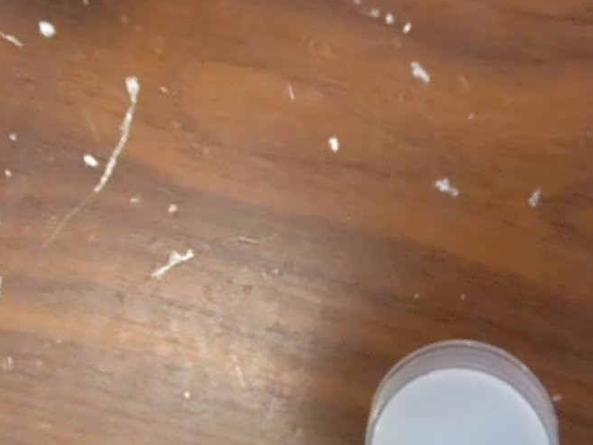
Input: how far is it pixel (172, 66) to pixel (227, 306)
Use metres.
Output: approx. 0.053 m
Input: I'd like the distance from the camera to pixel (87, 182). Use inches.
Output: approx. 6.0 in
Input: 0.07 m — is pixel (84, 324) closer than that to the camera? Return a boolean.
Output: false
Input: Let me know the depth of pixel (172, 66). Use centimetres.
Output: approx. 14.4 cm
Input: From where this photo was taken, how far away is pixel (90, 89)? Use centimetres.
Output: approx. 15.0 cm
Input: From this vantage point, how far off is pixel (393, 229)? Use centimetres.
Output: approx. 13.4 cm
